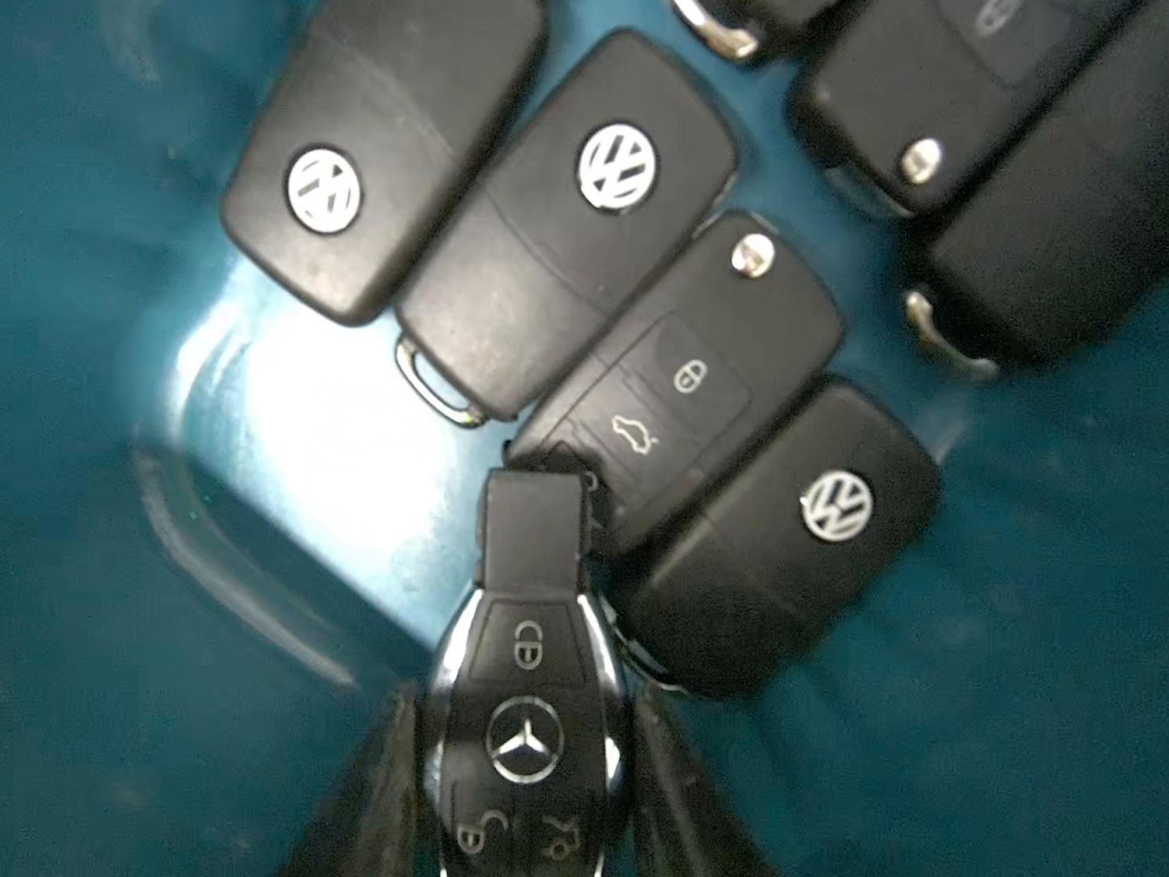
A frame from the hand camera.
Prompt: What's the actual width across the VW fobs at [565, 223], in mm? A rough figure will do. Leave out the unit.
Response: 31

